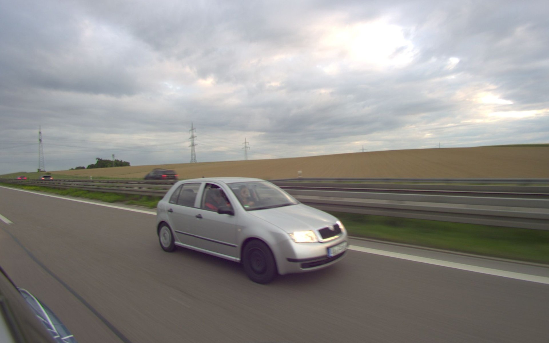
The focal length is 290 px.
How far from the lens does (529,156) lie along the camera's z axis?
67.5m

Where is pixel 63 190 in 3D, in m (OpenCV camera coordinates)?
(-19.39, 1.80, 26.81)

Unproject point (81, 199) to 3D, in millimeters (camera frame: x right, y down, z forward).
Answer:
(-12826, 1881, 19350)

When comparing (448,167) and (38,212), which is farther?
(448,167)

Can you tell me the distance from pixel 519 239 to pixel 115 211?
13076 mm

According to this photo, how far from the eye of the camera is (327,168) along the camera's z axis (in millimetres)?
77478

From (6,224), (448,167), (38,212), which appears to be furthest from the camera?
(448,167)

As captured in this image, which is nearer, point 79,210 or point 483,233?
point 483,233

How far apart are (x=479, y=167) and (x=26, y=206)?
6521 cm

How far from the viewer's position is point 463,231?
20.0 ft

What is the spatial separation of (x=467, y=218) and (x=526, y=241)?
0.94 metres

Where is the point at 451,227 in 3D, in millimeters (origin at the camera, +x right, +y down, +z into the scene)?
(4031, 1224, 6348)

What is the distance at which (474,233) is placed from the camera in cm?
593

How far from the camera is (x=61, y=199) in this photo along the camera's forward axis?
1939 centimetres

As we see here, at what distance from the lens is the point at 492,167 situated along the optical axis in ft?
172

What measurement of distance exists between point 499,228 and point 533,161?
233 feet

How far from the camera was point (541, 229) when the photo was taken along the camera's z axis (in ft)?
17.6

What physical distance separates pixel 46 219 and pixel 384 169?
63.1 meters

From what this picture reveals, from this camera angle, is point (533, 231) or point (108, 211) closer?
point (533, 231)

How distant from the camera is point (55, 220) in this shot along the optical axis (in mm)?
9676

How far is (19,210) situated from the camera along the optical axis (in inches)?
506

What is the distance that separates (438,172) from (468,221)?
5312cm

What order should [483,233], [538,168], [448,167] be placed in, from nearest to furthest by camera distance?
1. [483,233]
2. [538,168]
3. [448,167]
